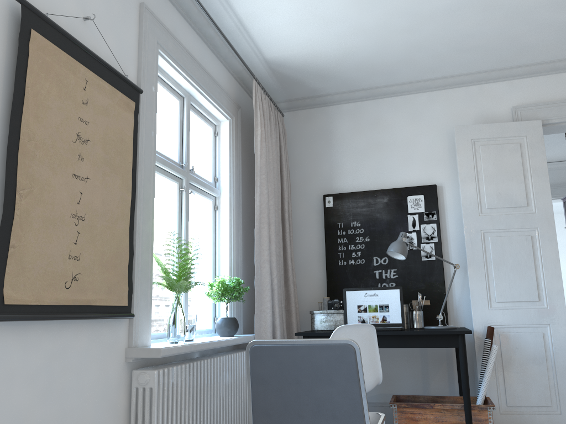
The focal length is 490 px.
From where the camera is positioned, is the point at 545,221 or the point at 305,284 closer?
the point at 545,221

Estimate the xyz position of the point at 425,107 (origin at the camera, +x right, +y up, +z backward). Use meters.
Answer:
(1.23, 0.98, -4.22)

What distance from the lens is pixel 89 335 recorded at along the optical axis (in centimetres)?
202

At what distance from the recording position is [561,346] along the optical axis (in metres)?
3.55

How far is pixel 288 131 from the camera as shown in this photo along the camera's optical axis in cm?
455

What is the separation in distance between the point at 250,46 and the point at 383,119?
139 cm

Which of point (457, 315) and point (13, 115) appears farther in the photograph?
point (457, 315)

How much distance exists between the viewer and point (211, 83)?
3401 millimetres

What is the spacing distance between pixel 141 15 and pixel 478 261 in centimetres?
288

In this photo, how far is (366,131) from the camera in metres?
4.33

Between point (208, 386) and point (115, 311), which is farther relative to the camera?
point (208, 386)

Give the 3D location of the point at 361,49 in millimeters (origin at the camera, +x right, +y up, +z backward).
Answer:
(585, 1282, -3669)

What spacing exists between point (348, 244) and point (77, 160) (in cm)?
262

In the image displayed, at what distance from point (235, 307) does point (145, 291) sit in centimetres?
118

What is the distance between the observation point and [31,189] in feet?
5.65

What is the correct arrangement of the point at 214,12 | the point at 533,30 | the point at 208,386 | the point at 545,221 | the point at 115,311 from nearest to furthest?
the point at 115,311 → the point at 208,386 → the point at 214,12 → the point at 533,30 → the point at 545,221

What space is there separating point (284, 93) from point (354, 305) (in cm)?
196

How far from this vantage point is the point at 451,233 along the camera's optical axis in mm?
3980

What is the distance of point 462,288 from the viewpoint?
12.7 ft

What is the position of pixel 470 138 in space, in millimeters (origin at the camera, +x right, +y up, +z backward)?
(1493, 656, -3912)

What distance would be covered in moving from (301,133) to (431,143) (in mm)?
1158

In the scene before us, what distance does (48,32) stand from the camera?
1.86m

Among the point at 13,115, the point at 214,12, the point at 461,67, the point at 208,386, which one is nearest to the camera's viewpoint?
the point at 13,115
